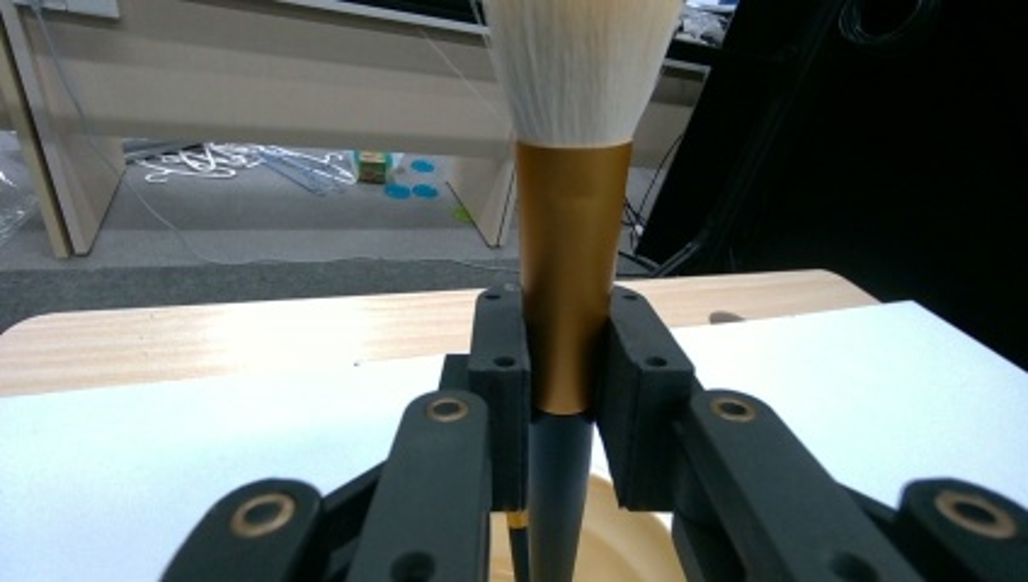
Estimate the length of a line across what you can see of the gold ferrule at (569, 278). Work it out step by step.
Real size ≈ 1.5 cm
Edges: (522, 278), (612, 278)
Apparent size = 612 - 522 = 90 px
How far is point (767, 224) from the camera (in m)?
1.357
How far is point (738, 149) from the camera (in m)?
1.374
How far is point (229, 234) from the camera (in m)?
1.646
